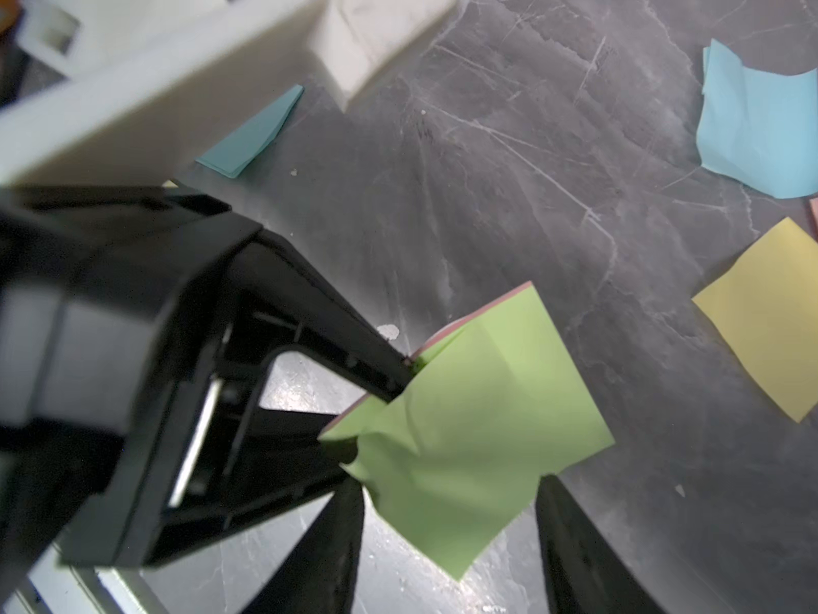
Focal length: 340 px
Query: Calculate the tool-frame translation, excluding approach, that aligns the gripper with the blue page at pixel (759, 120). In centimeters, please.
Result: Right: 18.8 cm, up: 8.6 cm
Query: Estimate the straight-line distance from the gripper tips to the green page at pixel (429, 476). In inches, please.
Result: ~0.5 in
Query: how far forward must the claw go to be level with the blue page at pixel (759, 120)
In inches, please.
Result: ~6.4 in
